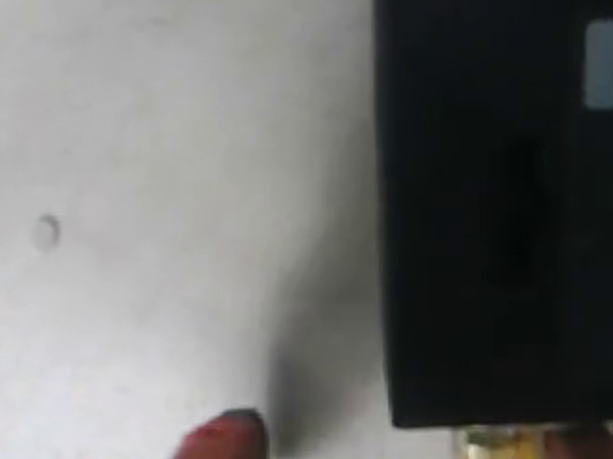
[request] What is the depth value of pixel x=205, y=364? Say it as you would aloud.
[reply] thirteen centimetres
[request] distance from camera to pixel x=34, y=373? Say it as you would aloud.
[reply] thirteen centimetres
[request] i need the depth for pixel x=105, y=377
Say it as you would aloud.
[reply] thirteen centimetres
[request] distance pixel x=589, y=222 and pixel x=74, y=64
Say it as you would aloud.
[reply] seven centimetres
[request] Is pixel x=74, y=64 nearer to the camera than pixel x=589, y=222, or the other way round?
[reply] pixel x=589, y=222
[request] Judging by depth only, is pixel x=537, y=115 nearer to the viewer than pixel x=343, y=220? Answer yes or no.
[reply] yes
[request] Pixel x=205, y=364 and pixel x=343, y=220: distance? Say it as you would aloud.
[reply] three centimetres
